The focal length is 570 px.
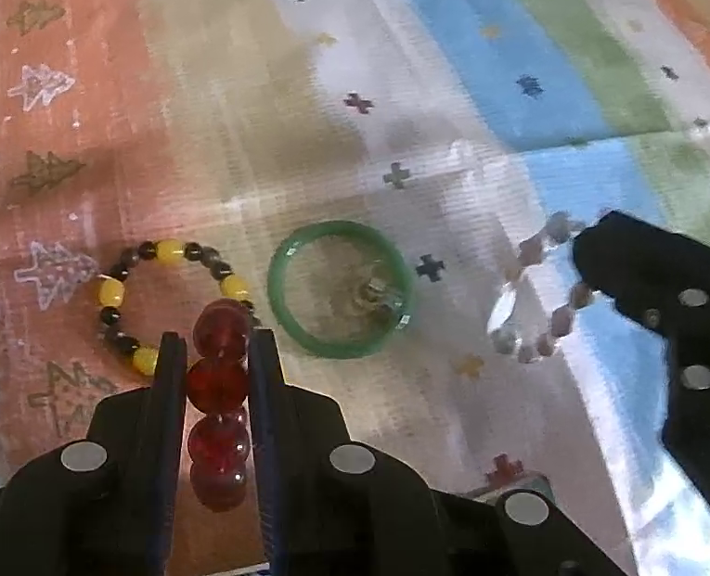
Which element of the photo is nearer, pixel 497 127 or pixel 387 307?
pixel 387 307

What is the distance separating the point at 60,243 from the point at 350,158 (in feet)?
0.540

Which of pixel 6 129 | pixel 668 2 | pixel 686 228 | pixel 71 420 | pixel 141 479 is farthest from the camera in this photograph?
pixel 668 2

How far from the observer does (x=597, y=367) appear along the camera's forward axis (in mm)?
303

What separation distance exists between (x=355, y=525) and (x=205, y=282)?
8.51 inches

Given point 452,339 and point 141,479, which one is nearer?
point 141,479

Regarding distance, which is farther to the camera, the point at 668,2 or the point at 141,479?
the point at 668,2

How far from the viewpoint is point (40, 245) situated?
0.255m

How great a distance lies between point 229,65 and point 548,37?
0.265 m

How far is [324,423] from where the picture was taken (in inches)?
3.64

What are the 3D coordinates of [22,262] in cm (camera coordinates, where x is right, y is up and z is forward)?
(-16.4, 1.0, 24.9)

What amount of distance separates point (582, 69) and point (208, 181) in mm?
314

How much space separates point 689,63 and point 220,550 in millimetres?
567

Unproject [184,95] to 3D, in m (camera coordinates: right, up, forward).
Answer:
(-0.099, 0.115, 0.315)

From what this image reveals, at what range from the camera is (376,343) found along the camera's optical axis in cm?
28.2

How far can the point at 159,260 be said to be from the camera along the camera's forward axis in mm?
271

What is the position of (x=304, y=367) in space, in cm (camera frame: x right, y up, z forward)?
(-2.3, -3.8, 27.0)

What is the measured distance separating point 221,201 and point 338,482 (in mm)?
236

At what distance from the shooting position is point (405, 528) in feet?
0.227

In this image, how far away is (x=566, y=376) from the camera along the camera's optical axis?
0.966ft

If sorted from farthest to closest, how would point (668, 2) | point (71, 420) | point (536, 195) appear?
point (668, 2) → point (536, 195) → point (71, 420)

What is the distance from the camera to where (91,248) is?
26.4cm

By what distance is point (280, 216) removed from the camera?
0.970 ft
